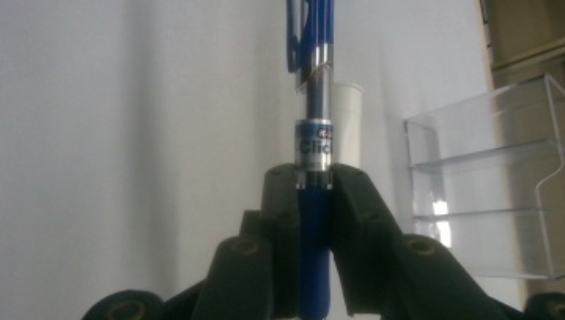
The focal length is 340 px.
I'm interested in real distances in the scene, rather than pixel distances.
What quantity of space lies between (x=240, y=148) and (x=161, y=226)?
55mm

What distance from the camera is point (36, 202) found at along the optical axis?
117 millimetres

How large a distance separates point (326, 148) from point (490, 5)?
1920 mm

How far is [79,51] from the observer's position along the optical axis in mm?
135

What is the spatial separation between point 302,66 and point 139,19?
0.332 feet

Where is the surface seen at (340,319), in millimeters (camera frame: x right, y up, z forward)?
(35, -95, 201)

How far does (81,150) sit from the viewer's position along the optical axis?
12.8 cm

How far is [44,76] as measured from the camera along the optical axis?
0.125m

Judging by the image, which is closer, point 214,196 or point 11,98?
point 11,98

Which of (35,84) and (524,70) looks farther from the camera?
(524,70)

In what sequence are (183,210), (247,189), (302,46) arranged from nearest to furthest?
(302,46), (183,210), (247,189)

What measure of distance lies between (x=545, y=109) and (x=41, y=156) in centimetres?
26.6

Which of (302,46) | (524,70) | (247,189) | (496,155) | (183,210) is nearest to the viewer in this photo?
(302,46)

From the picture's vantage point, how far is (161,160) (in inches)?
5.83

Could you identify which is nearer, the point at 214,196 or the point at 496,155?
the point at 214,196

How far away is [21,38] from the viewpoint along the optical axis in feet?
0.403

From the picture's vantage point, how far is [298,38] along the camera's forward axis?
3.55 inches

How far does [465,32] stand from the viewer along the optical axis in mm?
428

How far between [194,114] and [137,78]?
29 millimetres

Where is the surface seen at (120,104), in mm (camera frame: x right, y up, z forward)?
(-67, 23, 141)

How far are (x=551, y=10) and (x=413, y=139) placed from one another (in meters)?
1.484

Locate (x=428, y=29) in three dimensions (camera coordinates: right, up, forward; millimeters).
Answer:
(153, 136, 358)

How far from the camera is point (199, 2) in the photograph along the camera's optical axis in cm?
17.6
